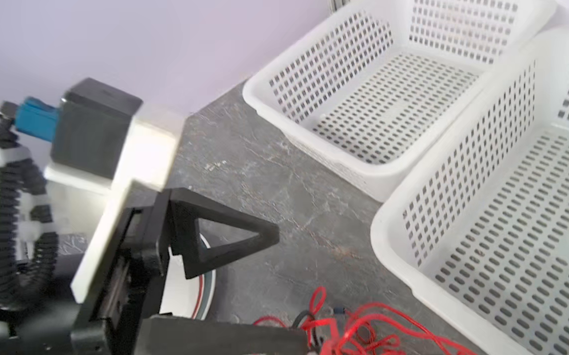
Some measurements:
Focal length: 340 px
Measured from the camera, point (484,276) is 31.8 cm away.
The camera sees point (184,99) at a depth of 70.8 cm.
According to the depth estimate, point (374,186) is 37.4 cm from the camera.
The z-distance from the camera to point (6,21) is 52.4 cm.
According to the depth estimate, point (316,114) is 54.1 cm from the camera.
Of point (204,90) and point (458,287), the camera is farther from point (204,90).
